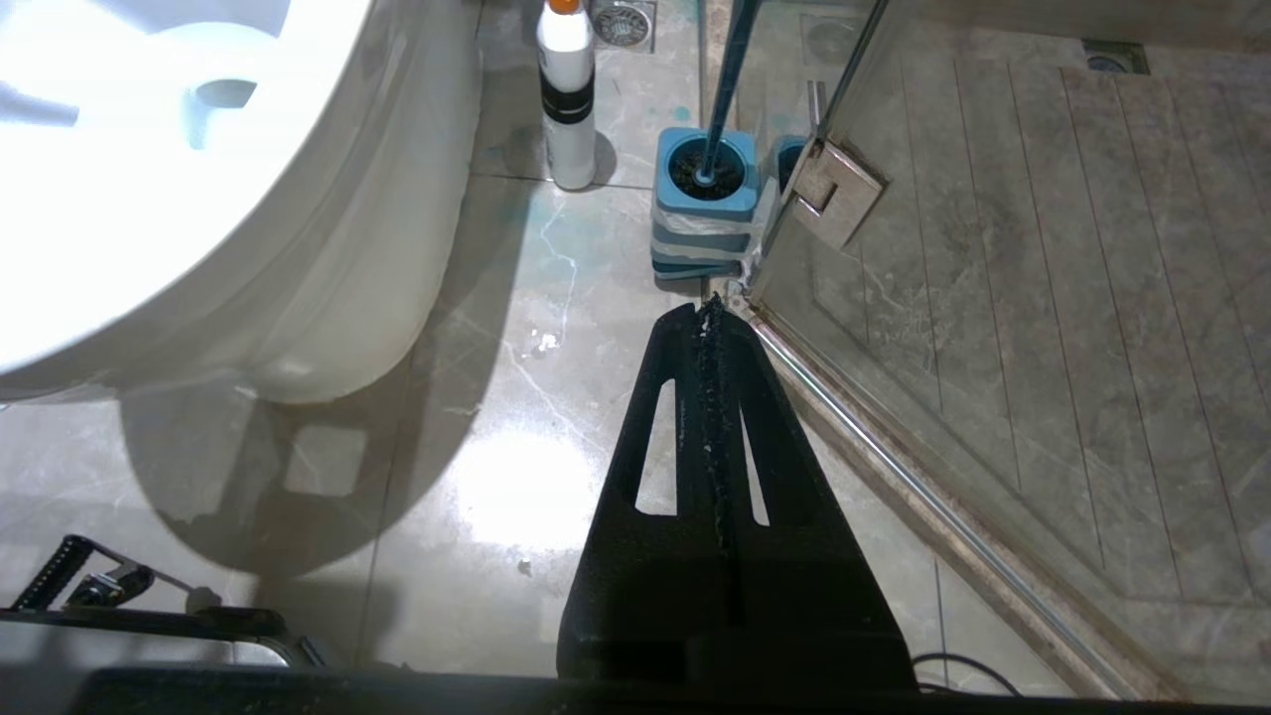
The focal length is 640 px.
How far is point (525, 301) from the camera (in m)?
0.766
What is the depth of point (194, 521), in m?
0.670
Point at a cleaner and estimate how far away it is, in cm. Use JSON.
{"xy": [567, 41], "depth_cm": 61.5}
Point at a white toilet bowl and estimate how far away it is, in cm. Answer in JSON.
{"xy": [235, 152], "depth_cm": 35.6}
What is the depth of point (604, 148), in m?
0.840
